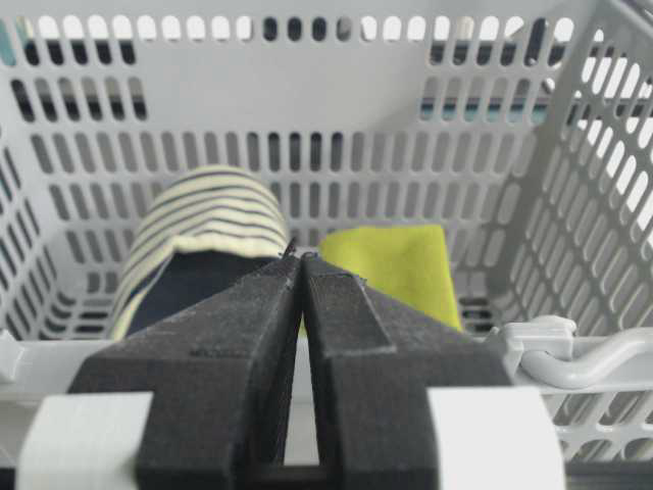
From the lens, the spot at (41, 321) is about 53 centimeters away.
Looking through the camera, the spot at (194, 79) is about 47 centimeters away.
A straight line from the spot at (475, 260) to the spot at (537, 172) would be 11 centimeters long.
